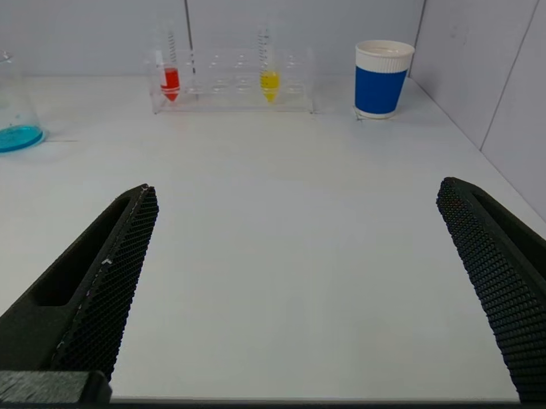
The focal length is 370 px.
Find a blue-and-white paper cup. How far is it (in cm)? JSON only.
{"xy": [382, 55], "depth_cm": 46.6}
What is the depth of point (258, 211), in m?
0.355
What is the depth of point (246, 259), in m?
0.304
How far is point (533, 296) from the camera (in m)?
0.079
